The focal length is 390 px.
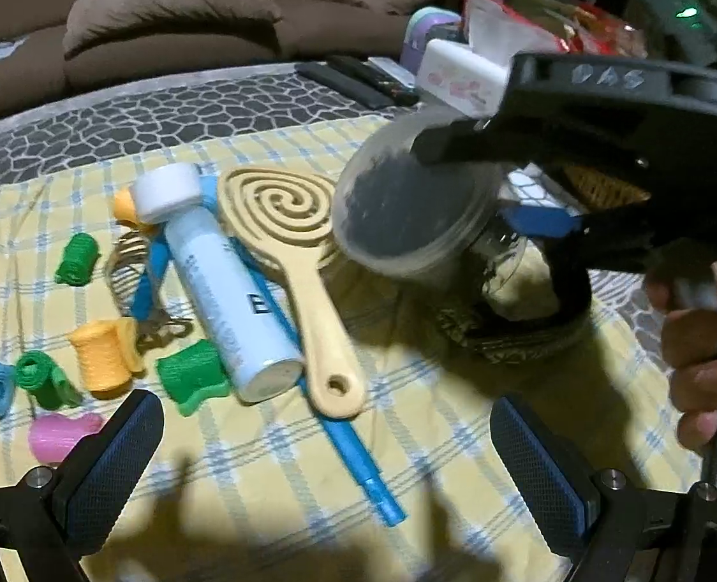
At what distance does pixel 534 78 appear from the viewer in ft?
0.303

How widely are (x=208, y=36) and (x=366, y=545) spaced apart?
977mm

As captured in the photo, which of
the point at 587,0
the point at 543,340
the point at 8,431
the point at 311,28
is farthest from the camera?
the point at 587,0

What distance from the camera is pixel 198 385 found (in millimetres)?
165

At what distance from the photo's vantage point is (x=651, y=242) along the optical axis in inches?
5.37

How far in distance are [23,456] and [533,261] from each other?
0.346 metres

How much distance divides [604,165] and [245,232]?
17.5 cm

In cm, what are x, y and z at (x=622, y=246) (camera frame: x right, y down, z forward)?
(12.1, -1.9, 14.9)

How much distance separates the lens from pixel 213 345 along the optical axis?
171mm

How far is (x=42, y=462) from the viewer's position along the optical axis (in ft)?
0.386

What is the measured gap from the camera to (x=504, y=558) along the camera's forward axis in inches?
5.51

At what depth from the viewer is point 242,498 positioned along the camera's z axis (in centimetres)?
14.2

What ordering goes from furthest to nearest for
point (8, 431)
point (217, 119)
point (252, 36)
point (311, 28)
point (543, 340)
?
1. point (311, 28)
2. point (252, 36)
3. point (217, 119)
4. point (543, 340)
5. point (8, 431)

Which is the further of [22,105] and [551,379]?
[22,105]

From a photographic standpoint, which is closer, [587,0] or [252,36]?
[252,36]

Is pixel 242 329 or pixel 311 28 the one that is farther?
pixel 311 28

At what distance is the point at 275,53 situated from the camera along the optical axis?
0.863 meters

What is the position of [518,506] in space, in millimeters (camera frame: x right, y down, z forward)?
(79, 103, 158)

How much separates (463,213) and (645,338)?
0.235m

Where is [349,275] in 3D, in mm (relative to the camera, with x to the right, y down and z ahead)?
(-5, -10, 237)

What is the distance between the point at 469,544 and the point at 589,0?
10.654 feet

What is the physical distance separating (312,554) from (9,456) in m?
0.146

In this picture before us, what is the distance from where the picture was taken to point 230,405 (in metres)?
0.169
